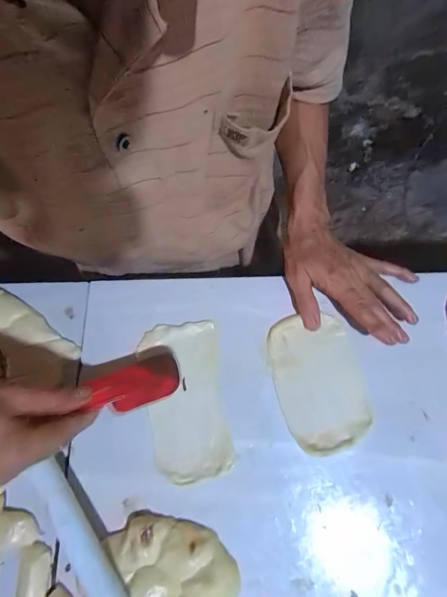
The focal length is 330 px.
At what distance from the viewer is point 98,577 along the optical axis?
0.282m

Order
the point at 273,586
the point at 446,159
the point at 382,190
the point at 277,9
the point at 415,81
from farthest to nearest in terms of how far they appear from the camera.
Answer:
the point at 382,190, the point at 446,159, the point at 415,81, the point at 273,586, the point at 277,9

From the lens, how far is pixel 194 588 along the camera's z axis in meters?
0.295

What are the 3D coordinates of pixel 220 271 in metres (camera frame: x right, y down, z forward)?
(-0.005, -0.041, 0.506)

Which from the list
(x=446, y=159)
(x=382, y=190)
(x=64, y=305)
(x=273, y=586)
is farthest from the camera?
(x=382, y=190)

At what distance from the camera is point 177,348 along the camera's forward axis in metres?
0.373

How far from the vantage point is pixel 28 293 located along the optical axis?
0.401m

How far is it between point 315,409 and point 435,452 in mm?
124

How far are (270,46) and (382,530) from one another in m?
0.432

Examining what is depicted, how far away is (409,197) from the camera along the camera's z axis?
0.822 metres

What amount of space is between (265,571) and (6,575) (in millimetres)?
251

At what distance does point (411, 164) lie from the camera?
0.710 meters

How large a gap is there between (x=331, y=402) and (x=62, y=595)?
316mm

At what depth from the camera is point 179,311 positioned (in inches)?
15.21

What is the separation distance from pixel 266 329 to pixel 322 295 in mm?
76

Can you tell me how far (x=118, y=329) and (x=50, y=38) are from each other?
0.273 meters

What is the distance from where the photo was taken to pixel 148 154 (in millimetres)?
264

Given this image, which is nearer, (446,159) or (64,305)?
(64,305)

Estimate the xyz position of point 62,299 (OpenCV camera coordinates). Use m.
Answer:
(-0.198, 0.001, 0.401)

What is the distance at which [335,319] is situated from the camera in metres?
0.367

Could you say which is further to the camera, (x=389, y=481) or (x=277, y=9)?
(x=389, y=481)

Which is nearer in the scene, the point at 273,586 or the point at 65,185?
the point at 65,185

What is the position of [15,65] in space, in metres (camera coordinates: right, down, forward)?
(-0.115, -0.129, 0.182)
